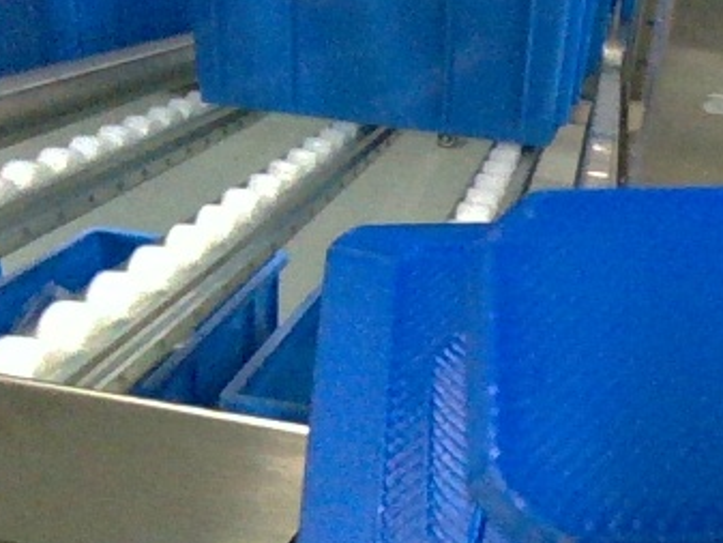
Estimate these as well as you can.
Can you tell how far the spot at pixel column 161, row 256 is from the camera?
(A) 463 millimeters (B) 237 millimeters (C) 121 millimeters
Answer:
A
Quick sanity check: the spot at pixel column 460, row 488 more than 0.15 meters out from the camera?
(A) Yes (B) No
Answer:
B
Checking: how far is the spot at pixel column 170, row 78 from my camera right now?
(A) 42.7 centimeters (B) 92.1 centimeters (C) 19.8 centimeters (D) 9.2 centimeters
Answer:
B
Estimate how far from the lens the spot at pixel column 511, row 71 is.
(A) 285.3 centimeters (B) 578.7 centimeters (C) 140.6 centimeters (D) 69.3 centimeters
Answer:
D
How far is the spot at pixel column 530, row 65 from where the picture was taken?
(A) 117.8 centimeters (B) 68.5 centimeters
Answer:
B
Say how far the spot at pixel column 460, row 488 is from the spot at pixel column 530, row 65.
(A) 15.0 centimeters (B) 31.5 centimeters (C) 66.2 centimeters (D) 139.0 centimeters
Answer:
C
